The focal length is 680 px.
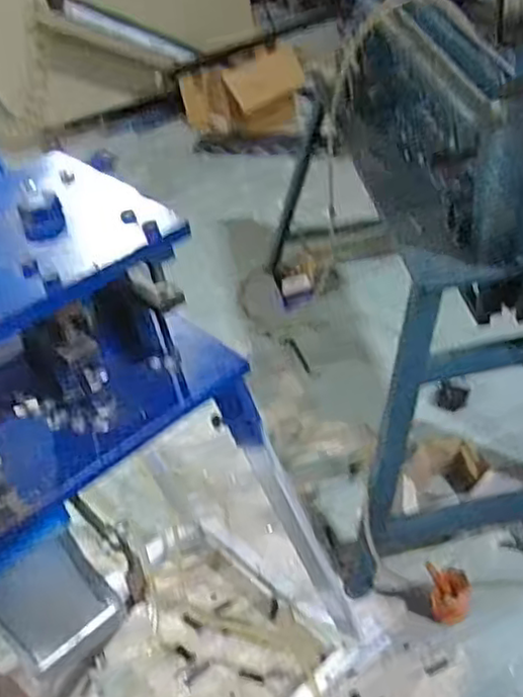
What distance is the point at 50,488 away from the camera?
62.2cm

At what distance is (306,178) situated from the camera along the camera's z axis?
186.2 cm

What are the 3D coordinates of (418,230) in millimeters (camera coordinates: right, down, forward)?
(259, -193, 1118)

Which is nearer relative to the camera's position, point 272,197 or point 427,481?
point 427,481

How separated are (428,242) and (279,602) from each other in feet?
2.238

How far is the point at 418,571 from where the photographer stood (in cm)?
120.1

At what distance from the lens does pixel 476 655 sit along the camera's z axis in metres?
1.115

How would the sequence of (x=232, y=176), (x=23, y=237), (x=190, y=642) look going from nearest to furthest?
(x=23, y=237) → (x=190, y=642) → (x=232, y=176)

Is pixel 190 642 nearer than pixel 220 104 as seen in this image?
Yes

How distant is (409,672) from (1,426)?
80.9cm

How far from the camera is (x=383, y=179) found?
1147 millimetres

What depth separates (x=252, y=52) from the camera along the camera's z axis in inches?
108.11

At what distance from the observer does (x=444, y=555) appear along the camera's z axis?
1231 millimetres

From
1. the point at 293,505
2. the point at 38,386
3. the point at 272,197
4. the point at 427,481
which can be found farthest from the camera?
the point at 272,197

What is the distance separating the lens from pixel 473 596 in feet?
3.875

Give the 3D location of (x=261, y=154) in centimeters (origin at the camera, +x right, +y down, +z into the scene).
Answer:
(0.8, -71.1, 259.6)

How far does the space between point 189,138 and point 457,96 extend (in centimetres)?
189.5

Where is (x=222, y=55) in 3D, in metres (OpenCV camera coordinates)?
(-0.137, -1.098, 2.696)

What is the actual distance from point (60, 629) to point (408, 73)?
1.051 m

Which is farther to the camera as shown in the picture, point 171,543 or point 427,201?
point 171,543

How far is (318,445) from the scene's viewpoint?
1470mm

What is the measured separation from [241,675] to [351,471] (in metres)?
0.471

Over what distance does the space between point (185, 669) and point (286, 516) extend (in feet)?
1.695
